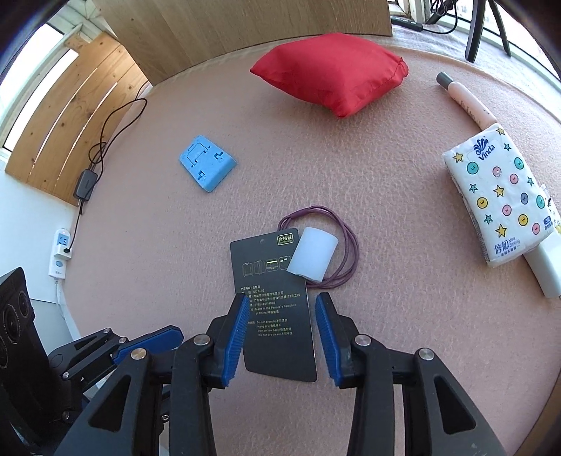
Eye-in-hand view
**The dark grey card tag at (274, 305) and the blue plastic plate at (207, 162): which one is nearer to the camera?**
The dark grey card tag, I think.

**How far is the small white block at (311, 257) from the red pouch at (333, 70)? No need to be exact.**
Roughly 127 millimetres in a straight line.

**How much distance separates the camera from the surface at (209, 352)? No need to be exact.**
It's 72 millimetres away.

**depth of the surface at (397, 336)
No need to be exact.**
102 millimetres, roughly.

